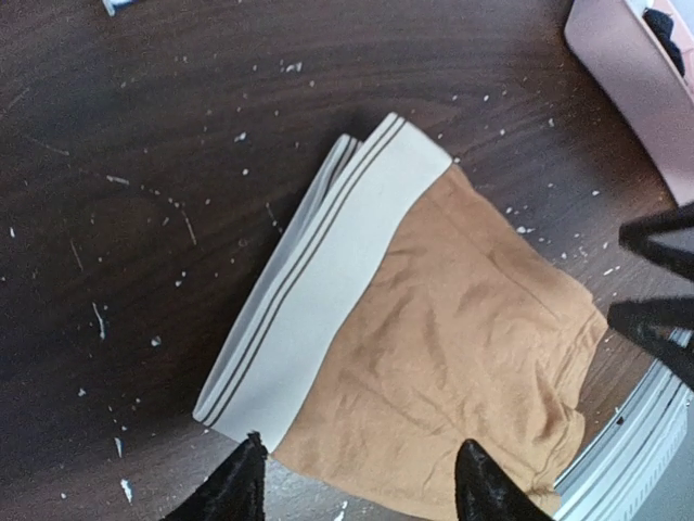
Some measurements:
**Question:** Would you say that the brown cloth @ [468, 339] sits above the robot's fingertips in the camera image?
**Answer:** yes

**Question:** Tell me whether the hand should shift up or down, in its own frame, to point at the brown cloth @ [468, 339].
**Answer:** down

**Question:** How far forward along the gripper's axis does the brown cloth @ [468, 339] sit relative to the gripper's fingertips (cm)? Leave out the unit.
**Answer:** 8.9

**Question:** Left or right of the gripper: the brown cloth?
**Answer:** right

